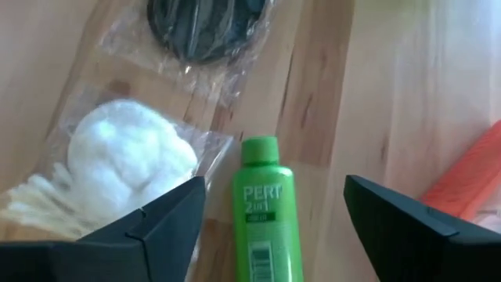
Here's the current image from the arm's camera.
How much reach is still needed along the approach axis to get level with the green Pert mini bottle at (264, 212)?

About 1.9 cm.

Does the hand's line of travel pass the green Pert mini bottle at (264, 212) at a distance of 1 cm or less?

No.

